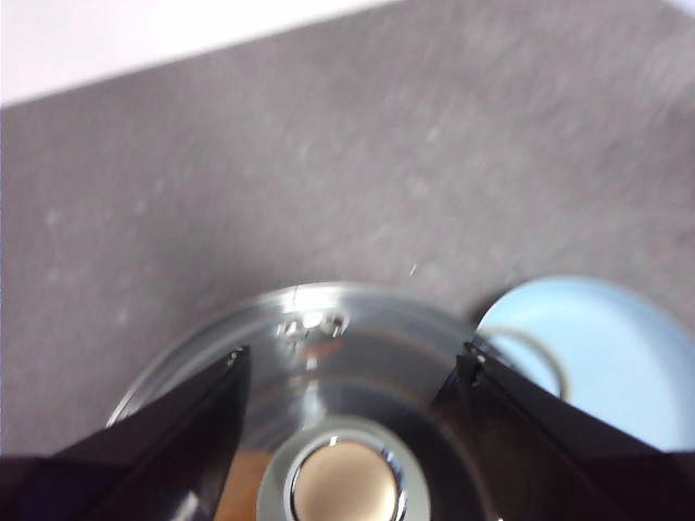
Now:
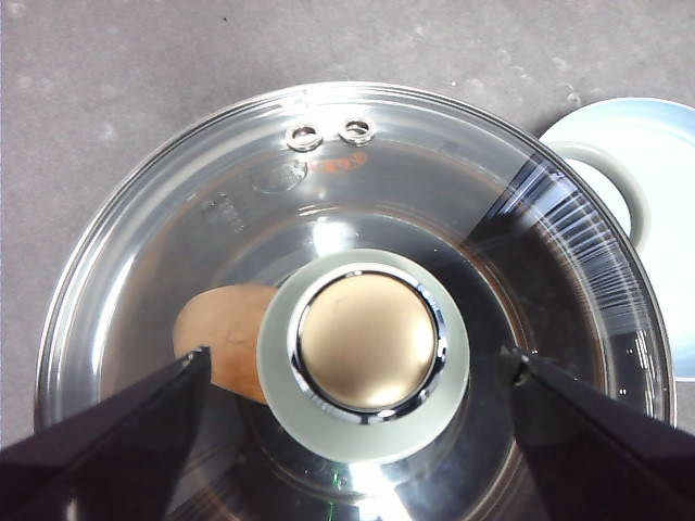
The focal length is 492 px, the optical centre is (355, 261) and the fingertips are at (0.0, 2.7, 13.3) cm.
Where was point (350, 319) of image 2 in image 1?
[330, 481]
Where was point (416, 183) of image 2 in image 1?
[383, 362]
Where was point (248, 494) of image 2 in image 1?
out of view
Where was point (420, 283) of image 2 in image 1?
[385, 448]
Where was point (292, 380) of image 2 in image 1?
out of view
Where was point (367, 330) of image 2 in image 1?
[345, 492]
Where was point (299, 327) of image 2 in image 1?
[292, 486]
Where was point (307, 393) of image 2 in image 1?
out of view
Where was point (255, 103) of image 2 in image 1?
[256, 303]
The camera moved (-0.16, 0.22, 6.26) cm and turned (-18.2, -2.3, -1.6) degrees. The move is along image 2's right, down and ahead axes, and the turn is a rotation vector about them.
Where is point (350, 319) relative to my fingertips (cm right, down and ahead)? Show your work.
In image 1: (330, 481)
Lens distortion: small
Without the rotation = (330, 481) rotated by (18.2, 2.3, 1.6) degrees = (348, 311)
Disparity in y = 311 - 319 = -8 px, too small to triangulate
Estimated depth: about 14.0 cm
Right of the camera = (x - centre x) * depth / focal length = (350 - 355) * 14.0 / 492 = -0.1 cm
Down from the camera = (y - centre y) * depth / focal length = (319 - 261) * 14.0 / 492 = 1.7 cm
Offset = (right, down, depth) - fingertips = (-0.1, 1.7, 14.0) - (0.0, 2.7, 13.3) = (-0.1, -1.0, 0.7) cm
Between the fingers? maybe
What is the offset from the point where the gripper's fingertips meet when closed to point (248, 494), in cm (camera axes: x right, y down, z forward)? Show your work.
In image 1: out of view, so can't triangulate
Estimated depth: about 22.8 cm
Right of the camera = (x - centre x) * depth / focal length = (248 - 355) * 22.8 / 492 = -5.0 cm
Down from the camera = (y - centre y) * depth / focal length = (494 - 261) * 22.8 / 492 = 10.8 cm
Offset = (right, down, depth) - fingertips = (-5.0, 10.8, 22.8) - (0.0, 2.7, 13.3) = (-5.0, 8.1, 9.5) cm
Between the fingers? no
